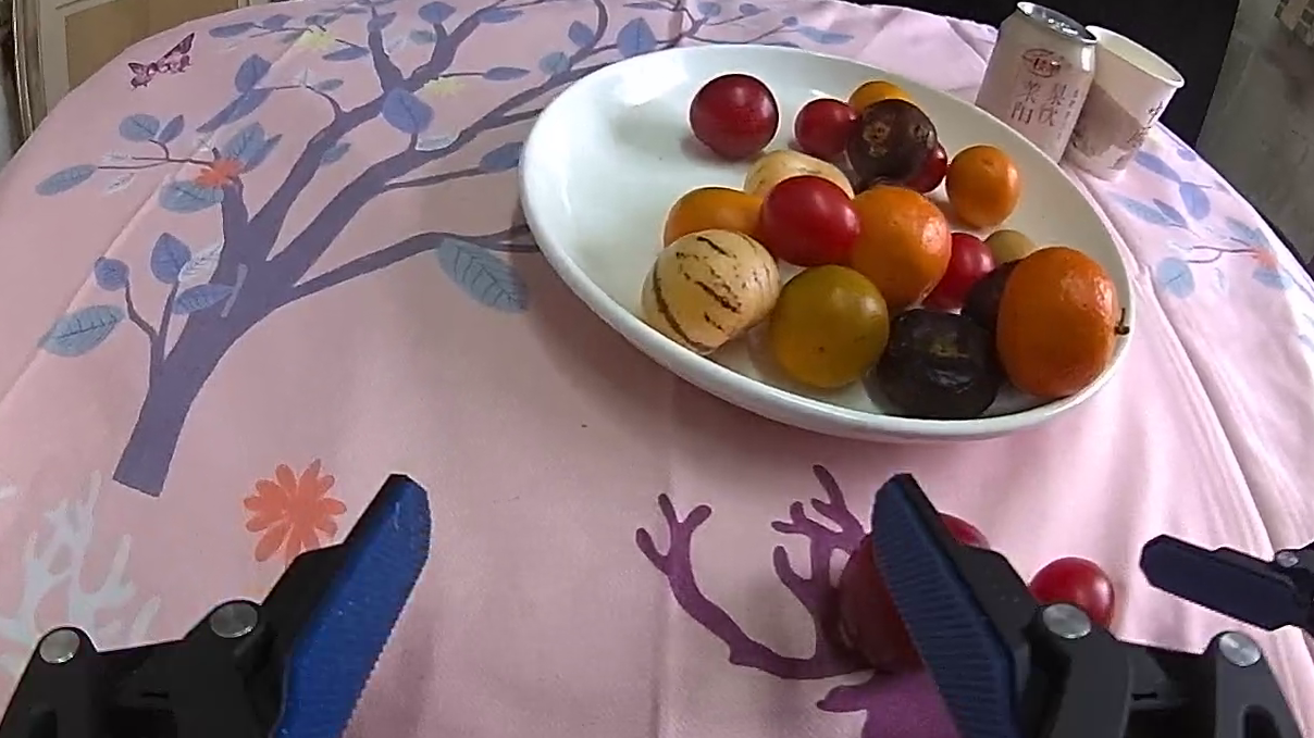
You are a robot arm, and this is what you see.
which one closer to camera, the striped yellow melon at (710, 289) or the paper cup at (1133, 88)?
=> The striped yellow melon.
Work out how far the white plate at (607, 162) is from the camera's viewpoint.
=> 28.4 centimetres.
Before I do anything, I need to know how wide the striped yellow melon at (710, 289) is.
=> 3.4 centimetres.
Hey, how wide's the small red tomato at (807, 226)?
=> 3.1 centimetres.
